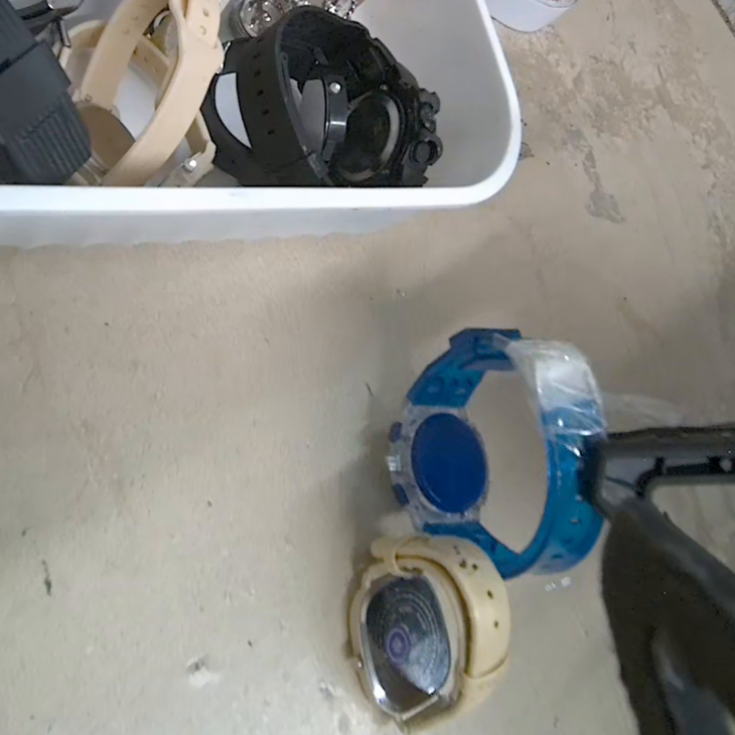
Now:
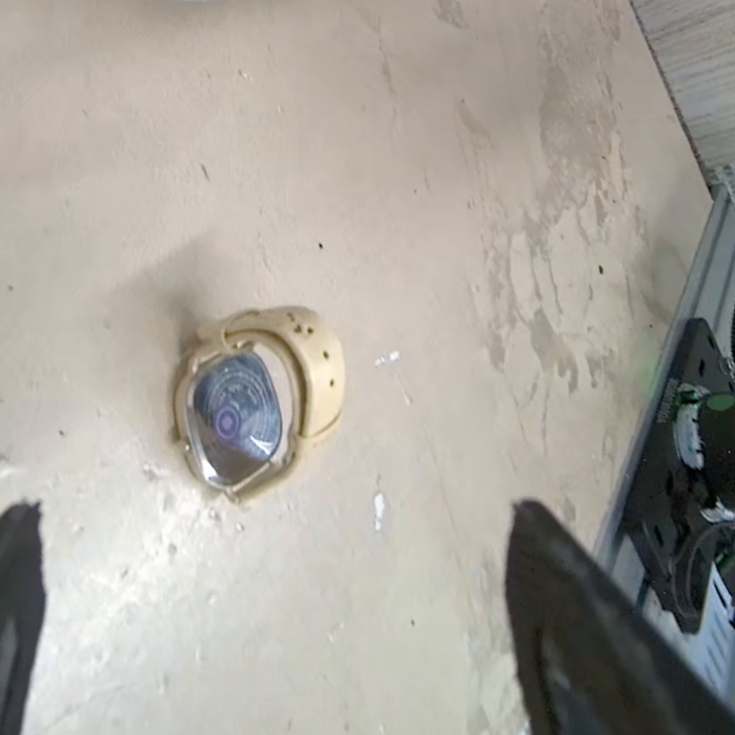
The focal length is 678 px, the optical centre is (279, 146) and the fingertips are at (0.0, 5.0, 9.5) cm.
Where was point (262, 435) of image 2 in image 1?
[430, 664]
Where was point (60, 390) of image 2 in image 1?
[249, 601]
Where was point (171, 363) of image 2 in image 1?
[345, 579]
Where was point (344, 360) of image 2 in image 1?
[508, 601]
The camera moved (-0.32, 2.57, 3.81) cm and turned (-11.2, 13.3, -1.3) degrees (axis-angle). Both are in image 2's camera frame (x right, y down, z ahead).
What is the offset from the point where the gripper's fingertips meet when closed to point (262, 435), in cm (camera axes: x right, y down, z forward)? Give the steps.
Match in image 1: (430, 664)
Lens distortion: small, but non-square pixels can throw off triangulation
Estimated depth: about 17.7 cm
Right of the camera: about -0.4 cm
Down from the camera: about 7.1 cm
Offset = (right, down, depth) - fingertips = (-0.4, 7.1, 17.7) - (0.0, 5.0, 9.5) = (-0.4, 2.1, 8.2) cm
Would closing now pinch that exact spot? no
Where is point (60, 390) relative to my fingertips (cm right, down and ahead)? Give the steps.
Match in image 1: (249, 601)
Lens distortion: small, but non-square pixels can throw off triangulation
Estimated depth: about 17.2 cm
Right of the camera: about -5.5 cm
Down from the camera: about 5.8 cm
Offset = (right, down, depth) - fingertips = (-5.5, 5.8, 17.2) - (0.0, 5.0, 9.5) = (-5.5, 0.8, 7.7) cm
Would closing now pinch that exact spot? no
